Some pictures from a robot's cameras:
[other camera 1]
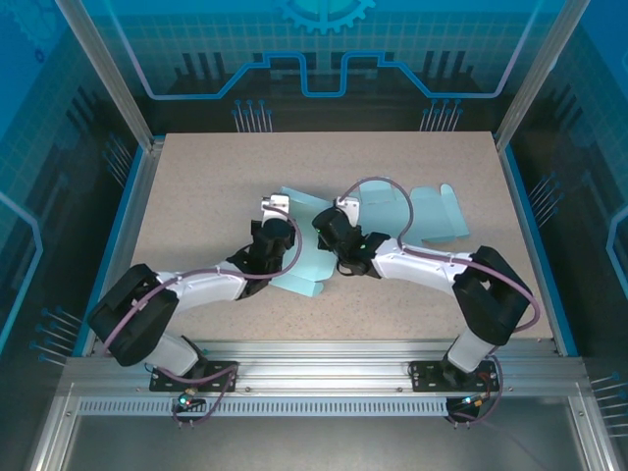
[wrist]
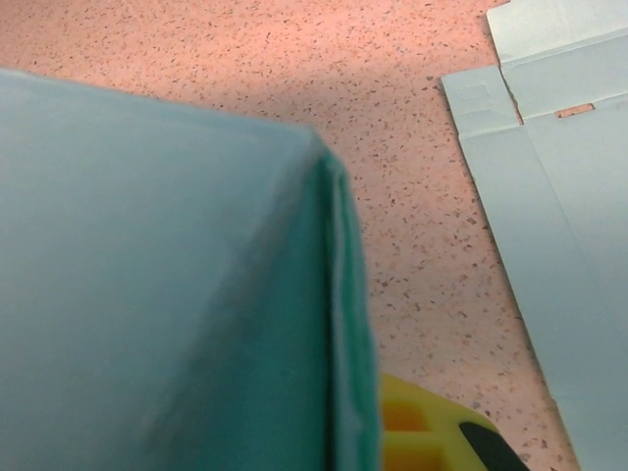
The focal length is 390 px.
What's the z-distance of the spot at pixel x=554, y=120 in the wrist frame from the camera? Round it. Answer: The spot at pixel x=554, y=120 in the wrist frame has a depth from the camera of 22 cm.
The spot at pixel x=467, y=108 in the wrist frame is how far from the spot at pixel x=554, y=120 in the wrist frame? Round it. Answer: As the crow flies, the spot at pixel x=554, y=120 in the wrist frame to the spot at pixel x=467, y=108 in the wrist frame is 5 cm.
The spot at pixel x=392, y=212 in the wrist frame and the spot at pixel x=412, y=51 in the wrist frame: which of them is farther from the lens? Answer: Between the spot at pixel x=392, y=212 in the wrist frame and the spot at pixel x=412, y=51 in the wrist frame, the object deeper in the scene is the spot at pixel x=412, y=51 in the wrist frame.
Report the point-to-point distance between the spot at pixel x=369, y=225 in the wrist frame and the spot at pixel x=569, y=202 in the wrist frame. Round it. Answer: Between the spot at pixel x=369, y=225 in the wrist frame and the spot at pixel x=569, y=202 in the wrist frame, the distance is 11 cm.
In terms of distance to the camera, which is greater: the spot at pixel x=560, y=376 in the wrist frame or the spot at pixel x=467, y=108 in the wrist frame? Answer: Given the spot at pixel x=560, y=376 in the wrist frame and the spot at pixel x=467, y=108 in the wrist frame, the farther one from the lens is the spot at pixel x=467, y=108 in the wrist frame.
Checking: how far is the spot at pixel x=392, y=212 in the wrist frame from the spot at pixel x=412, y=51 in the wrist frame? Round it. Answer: The distance from the spot at pixel x=392, y=212 in the wrist frame to the spot at pixel x=412, y=51 in the wrist frame is 12 cm.
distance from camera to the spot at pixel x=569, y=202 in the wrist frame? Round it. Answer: Measured from the camera, the spot at pixel x=569, y=202 in the wrist frame is 20 cm away.
